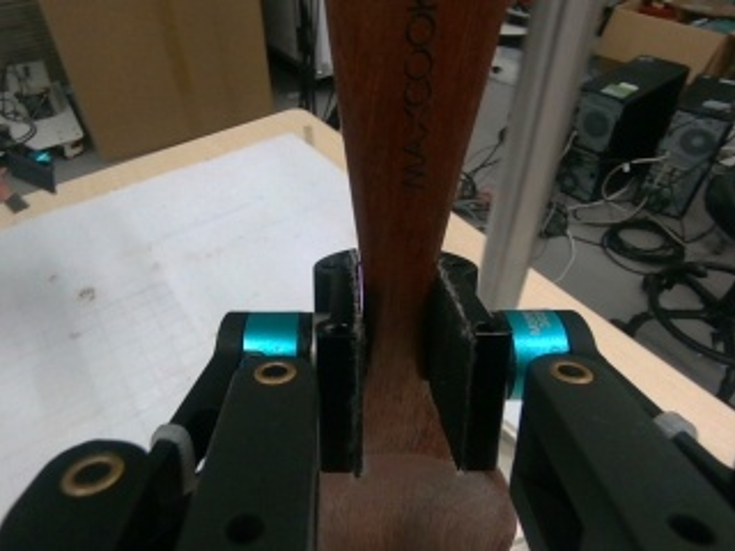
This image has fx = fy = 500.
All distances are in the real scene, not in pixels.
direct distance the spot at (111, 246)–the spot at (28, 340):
5.4 in
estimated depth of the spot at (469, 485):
4.2 in
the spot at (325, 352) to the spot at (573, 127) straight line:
69.7 in
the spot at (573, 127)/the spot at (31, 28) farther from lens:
the spot at (31, 28)
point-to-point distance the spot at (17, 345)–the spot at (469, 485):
19.1 in
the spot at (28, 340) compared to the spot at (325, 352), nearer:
the spot at (325, 352)
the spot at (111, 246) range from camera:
21.4 in
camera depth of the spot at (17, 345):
17.5 in
